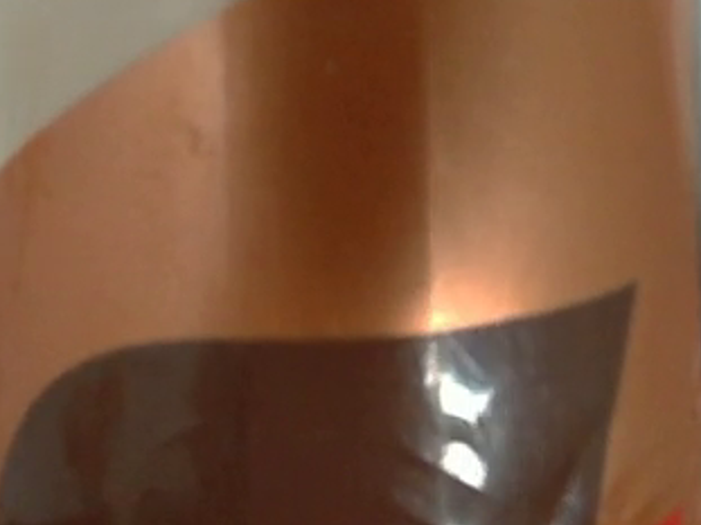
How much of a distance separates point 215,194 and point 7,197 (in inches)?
0.64

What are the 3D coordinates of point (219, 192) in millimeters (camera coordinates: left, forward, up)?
(8, 53, 4)

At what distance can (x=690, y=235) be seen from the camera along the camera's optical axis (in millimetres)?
62

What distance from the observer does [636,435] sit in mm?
58

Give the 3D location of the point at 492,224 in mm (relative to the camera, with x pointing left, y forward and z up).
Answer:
(-8, 53, 2)

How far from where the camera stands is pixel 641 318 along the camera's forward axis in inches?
2.29

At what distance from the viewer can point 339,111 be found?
0.052 metres

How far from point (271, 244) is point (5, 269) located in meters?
0.020

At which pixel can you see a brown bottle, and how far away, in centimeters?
(325,224), 5.2 centimeters

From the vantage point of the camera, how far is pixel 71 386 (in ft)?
0.184

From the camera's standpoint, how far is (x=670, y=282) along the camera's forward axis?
2.35 inches

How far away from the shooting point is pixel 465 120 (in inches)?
2.06

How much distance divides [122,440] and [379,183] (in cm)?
2.2

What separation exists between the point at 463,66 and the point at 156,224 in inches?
0.82

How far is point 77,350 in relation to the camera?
0.056 meters
